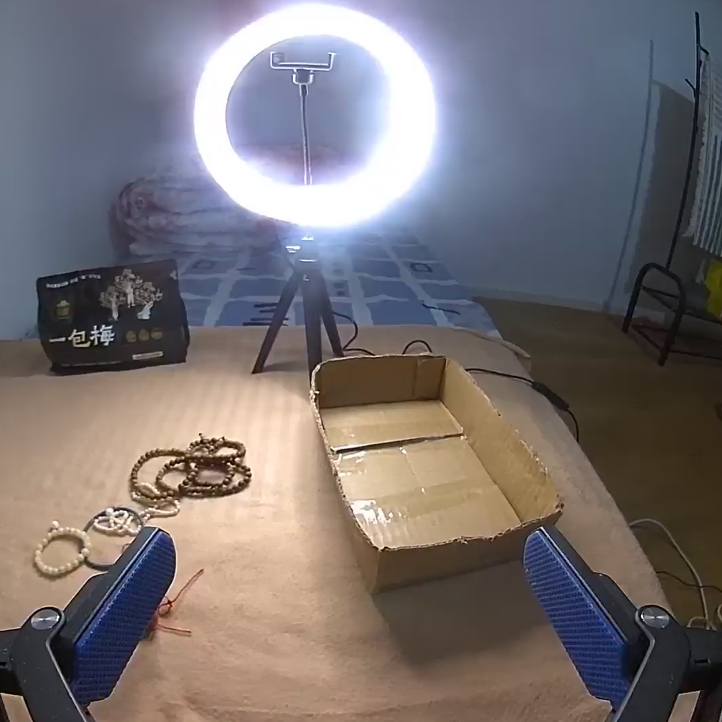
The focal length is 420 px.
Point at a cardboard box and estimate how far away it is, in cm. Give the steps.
Location: (442, 488)
Endpoints: (338, 485), (516, 432)
Apparent size = sqrt((516 - 338)^2 + (485 - 432)^2) = 186 px
Physical size ≈ 18.0 cm
Depth = focal length * physical size / apparent size = 420 * 18.0 / 186 = 40.6 cm
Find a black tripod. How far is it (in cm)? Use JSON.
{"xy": [308, 275], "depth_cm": 47.0}
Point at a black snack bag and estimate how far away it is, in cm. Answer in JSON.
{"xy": [123, 314], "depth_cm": 52.1}
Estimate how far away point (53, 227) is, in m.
0.752
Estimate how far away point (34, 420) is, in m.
0.439
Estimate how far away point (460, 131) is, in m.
1.373
